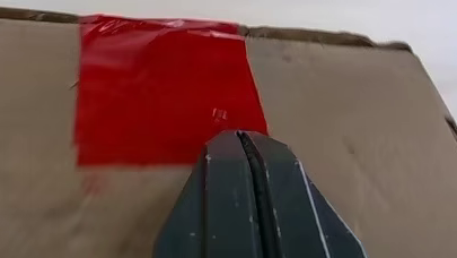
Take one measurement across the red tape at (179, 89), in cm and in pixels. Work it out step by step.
Physical size ≈ 4.5 cm
Endpoints: (78, 89), (255, 89)
Size in pixels = 255 − 78 = 177 px
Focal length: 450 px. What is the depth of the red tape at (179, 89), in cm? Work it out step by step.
Depth = focal length × physical size / size in pixels = 450 × 4.5 / 177 = 11.4 cm
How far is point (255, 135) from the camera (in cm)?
9.5
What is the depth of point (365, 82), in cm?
12.8
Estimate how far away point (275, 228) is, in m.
0.064
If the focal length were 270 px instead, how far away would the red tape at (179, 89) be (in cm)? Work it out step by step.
Depth = focal length × physical size / size in pixels = 270 × 4.5 / 177 = 6.9 cm
